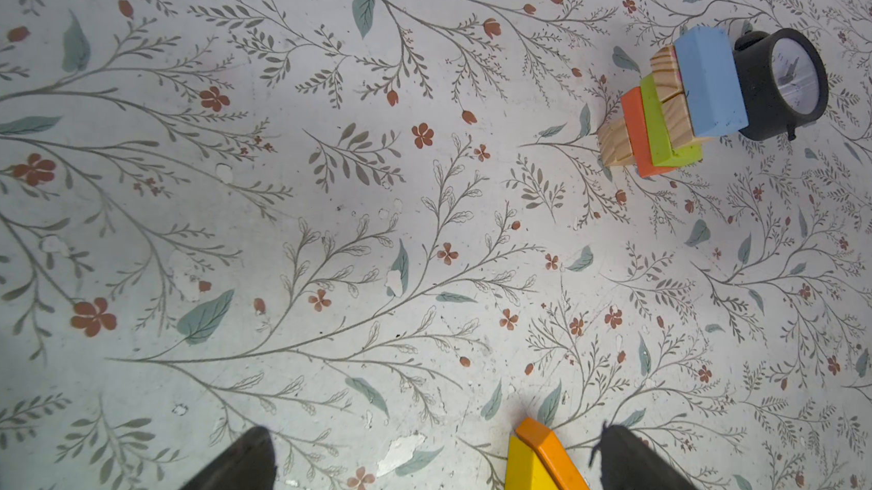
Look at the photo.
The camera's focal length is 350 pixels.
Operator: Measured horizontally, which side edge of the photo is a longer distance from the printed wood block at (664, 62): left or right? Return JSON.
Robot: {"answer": "left"}
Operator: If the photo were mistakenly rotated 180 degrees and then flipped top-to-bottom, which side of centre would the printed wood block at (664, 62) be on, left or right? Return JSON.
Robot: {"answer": "left"}
